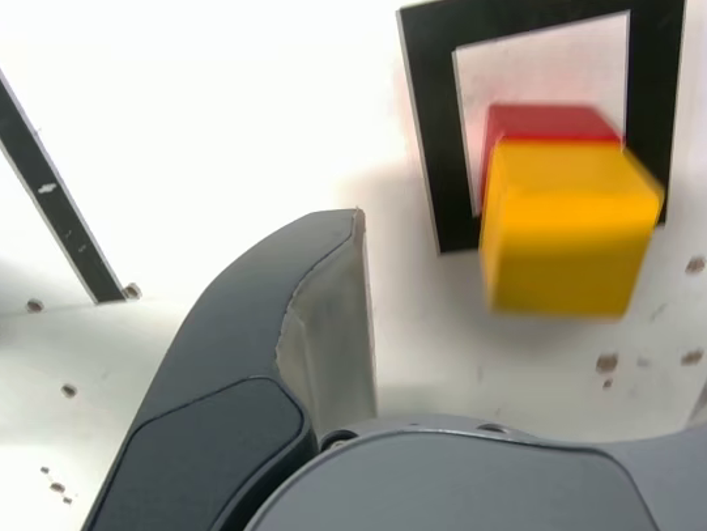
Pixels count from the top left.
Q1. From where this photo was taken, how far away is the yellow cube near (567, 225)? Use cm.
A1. 13.5 centimetres

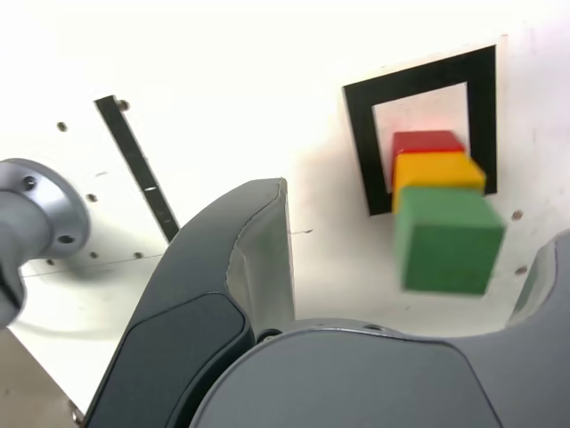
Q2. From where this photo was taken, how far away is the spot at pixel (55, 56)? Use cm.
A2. 26.2 centimetres

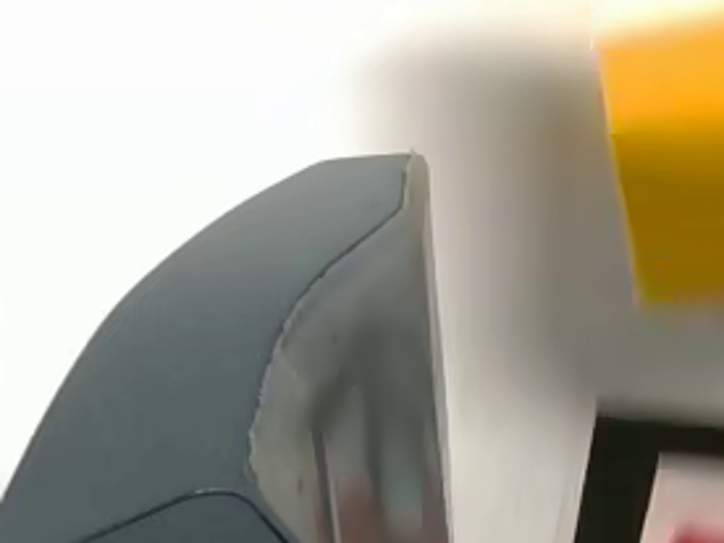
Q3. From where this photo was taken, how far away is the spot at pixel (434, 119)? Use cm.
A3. 21.9 centimetres

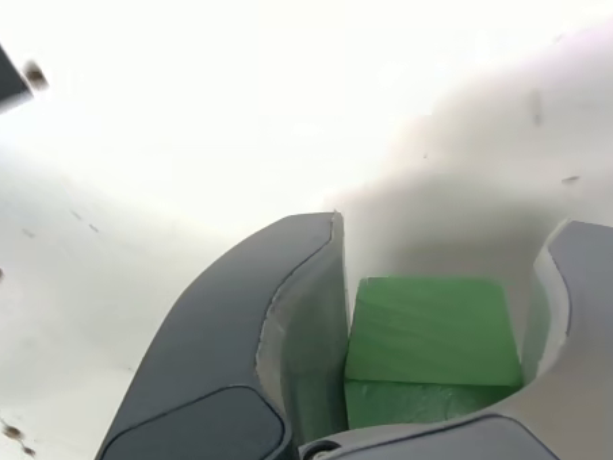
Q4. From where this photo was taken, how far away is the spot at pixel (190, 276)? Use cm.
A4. 24.7 centimetres

